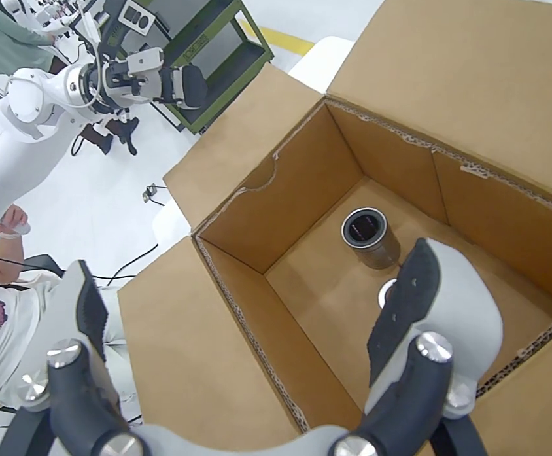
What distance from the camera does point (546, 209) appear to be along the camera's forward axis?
20.8 centimetres

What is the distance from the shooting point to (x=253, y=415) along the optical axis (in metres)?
0.239

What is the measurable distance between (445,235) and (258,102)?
11.50 inches

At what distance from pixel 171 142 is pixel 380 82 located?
6.744 ft

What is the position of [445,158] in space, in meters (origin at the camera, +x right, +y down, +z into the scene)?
(0.139, -0.057, 0.263)

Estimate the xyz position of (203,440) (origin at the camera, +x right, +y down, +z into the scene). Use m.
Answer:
(-0.060, 0.173, 0.239)

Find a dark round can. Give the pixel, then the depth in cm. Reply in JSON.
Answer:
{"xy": [367, 231], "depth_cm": 38.2}

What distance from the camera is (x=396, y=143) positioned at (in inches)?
12.27

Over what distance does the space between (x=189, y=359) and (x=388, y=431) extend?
26.5cm

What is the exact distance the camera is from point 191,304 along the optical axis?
0.327 m

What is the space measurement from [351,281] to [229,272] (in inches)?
6.51

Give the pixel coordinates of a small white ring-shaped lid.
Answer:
[385, 292]

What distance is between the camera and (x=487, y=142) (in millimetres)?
233

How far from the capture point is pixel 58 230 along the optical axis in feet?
7.953

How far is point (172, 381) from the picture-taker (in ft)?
0.918

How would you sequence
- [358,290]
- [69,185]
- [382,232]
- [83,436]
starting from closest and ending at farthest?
[83,436]
[382,232]
[358,290]
[69,185]

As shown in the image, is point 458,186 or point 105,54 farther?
point 105,54

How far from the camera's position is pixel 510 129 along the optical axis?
8.85 inches

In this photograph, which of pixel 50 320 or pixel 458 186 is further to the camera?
pixel 458 186
